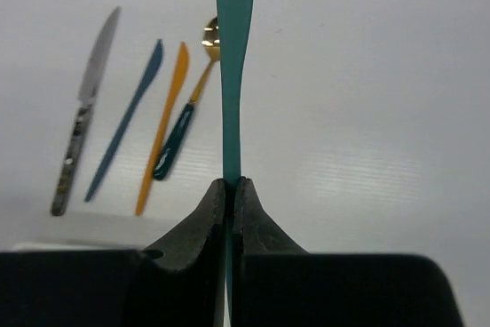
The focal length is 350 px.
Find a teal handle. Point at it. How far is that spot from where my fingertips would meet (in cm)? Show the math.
Where the fingertips would meet: pixel (234, 187), depth ≈ 14.9 cm
Teal handle: pixel (169, 152), depth ≈ 35.6 cm
Ahead = object depth − fingertip depth = 35.6 − 14.9 = 20.7 cm
Right of the fingertips ≈ -7.3 cm
Down from the fingertips ≈ -0.9 cm
Distance = √(ahead² + right² + down²) = √(20.7² + (-7.3)² + (-0.9)²) = 22.0 cm
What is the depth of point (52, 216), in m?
0.362
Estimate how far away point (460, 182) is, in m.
0.332
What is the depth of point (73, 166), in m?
0.363
